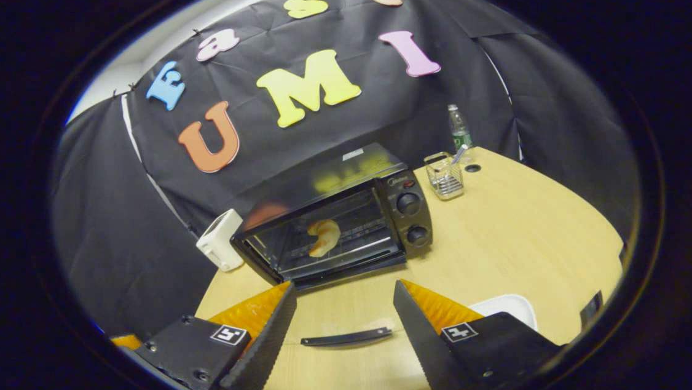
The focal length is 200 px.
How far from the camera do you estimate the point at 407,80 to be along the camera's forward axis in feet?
2.12

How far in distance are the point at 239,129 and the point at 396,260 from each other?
76.5 centimetres

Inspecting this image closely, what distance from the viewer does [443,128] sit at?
726 mm

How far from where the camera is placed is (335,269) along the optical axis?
345mm

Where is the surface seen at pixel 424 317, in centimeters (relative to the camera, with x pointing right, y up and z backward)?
(4.2, -7.1, -7.9)

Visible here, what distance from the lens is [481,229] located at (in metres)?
0.33

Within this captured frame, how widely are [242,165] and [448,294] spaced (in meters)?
0.83

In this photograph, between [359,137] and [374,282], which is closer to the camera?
[374,282]

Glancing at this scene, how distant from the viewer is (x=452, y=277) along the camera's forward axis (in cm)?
26.9

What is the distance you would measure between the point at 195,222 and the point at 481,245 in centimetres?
106.6

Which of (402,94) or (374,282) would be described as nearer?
(374,282)

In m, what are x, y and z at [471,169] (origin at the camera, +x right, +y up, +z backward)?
(0.405, 0.101, -0.543)

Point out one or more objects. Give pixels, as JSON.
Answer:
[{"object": "table", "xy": [519, 229]}, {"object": "oven", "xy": [340, 226]}]

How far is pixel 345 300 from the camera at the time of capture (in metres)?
0.31

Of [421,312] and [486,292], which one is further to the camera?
[486,292]

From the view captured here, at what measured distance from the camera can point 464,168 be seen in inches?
22.46

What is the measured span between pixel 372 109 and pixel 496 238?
644mm

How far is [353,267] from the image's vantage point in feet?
1.12
